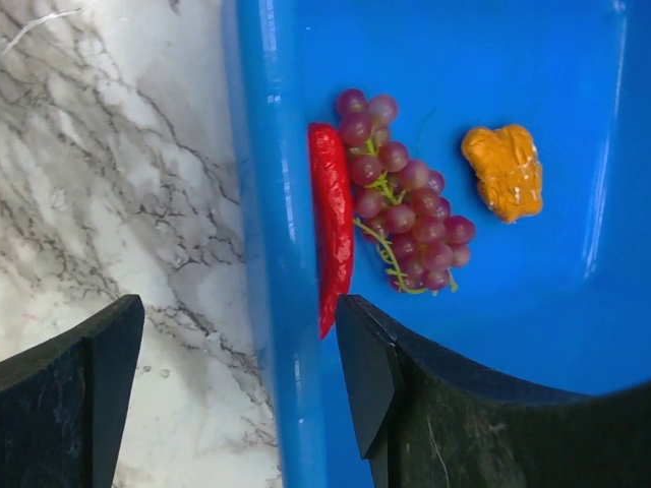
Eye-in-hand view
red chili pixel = (332, 224)
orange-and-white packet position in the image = Can't see any orange-and-white packet.
